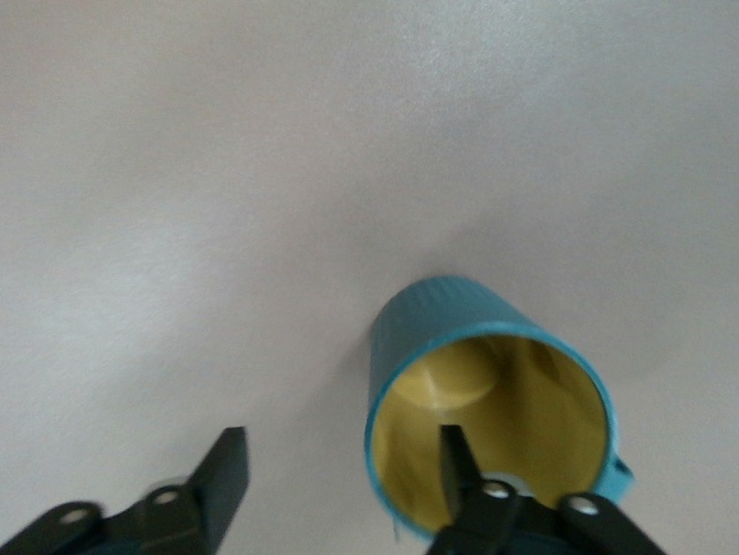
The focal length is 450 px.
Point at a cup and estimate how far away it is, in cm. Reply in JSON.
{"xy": [460, 359], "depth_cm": 23.6}
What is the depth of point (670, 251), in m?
0.224
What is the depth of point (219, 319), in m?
0.237
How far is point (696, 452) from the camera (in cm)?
24.5
